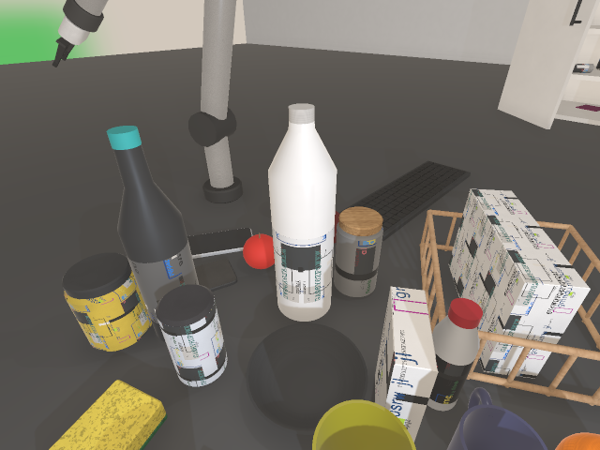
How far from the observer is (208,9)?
24.16 inches

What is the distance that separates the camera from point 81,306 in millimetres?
419

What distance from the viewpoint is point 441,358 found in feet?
1.170

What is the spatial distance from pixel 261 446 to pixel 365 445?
120 mm

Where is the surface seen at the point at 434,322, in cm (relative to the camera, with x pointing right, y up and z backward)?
(18.4, -13.4, -45.5)

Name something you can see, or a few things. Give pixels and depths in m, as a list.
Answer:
- can (193, 334): 0.373 m
- keyboard (412, 194): 0.823 m
- bottle (149, 226): 0.384 m
- jar (357, 250): 0.497 m

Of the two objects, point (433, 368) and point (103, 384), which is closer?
point (433, 368)

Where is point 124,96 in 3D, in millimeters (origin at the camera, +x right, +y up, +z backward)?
(-1028, 754, -1950)

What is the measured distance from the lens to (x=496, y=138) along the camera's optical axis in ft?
3.980

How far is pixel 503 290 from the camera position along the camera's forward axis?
1.306 feet

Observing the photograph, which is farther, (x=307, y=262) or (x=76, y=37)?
(x=76, y=37)

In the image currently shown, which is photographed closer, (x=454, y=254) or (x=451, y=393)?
(x=451, y=393)

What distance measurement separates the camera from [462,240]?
55.4cm

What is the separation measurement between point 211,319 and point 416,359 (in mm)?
227

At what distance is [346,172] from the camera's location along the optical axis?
979 millimetres

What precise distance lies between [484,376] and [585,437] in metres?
0.113

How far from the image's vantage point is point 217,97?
2.329ft

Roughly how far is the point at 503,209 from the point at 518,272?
5.71 inches
